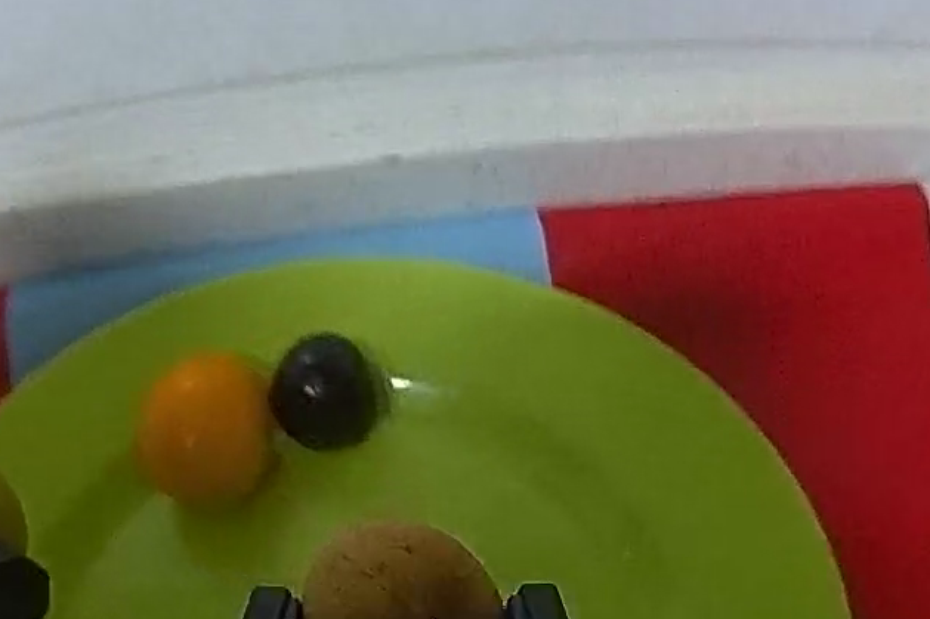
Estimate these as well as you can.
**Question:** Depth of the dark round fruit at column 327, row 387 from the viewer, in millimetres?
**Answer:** 212 millimetres.

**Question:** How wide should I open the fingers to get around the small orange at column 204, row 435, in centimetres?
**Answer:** 3.3 centimetres.

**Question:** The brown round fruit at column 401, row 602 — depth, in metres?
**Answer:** 0.112 metres.

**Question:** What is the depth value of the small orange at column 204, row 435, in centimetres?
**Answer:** 20.5 centimetres.

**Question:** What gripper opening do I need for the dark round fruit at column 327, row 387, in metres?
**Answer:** 0.028 metres.

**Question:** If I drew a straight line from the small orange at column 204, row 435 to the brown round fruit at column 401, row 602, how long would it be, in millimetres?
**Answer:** 104 millimetres.

